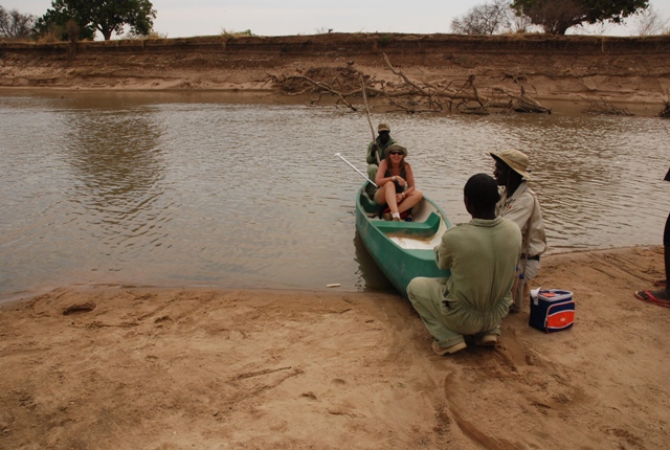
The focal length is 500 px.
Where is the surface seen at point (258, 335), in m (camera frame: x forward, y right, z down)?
(3.87, -0.60, 0.85)

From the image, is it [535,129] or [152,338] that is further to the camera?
[535,129]

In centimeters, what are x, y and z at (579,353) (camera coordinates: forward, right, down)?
(353, 172, 90)

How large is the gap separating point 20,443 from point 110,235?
12.8 ft

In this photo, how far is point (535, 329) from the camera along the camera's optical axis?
12.6 ft

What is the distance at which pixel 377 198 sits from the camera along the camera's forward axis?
6266mm

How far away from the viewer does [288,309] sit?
443 centimetres

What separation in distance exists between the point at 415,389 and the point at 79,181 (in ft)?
24.6

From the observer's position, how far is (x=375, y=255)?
508 centimetres

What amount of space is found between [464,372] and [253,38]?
30.9 meters

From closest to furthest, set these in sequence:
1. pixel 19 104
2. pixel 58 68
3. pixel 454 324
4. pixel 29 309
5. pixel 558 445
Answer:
pixel 558 445
pixel 454 324
pixel 29 309
pixel 19 104
pixel 58 68

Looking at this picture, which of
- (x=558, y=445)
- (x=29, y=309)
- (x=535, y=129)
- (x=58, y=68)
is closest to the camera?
(x=558, y=445)

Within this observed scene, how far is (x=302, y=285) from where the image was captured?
507 cm

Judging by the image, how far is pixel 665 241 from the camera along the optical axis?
4.28m

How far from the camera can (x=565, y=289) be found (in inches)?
182

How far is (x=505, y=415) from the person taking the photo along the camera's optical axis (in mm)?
2850

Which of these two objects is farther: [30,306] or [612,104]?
[612,104]

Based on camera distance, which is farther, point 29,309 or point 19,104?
point 19,104

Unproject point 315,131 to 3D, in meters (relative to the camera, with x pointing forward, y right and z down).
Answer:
(14.63, -0.57, -2.74)

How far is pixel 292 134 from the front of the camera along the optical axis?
14.0 meters

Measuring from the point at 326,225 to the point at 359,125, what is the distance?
989cm

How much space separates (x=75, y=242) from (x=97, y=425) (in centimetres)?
383

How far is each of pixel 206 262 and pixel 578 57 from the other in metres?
28.0
